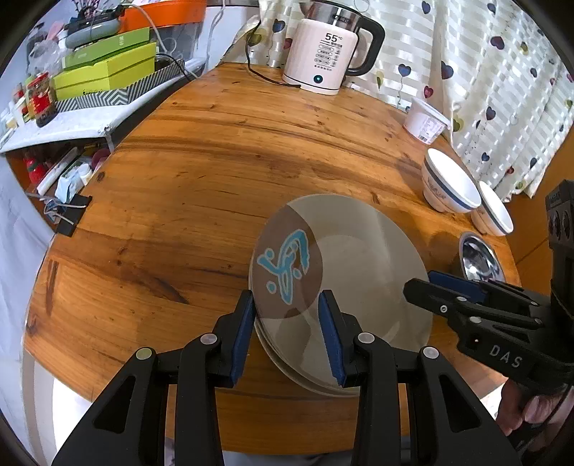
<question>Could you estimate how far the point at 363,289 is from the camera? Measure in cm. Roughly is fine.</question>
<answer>16 centimetres</answer>
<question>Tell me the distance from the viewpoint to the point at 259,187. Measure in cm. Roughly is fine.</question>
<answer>21 centimetres</answer>
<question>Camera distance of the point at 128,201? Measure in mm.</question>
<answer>171 millimetres</answer>
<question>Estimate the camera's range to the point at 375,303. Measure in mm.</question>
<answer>153 millimetres</answer>
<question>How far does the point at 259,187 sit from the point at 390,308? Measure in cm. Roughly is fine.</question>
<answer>16 centimetres</answer>
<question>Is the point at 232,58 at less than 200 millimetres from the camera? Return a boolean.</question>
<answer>false</answer>
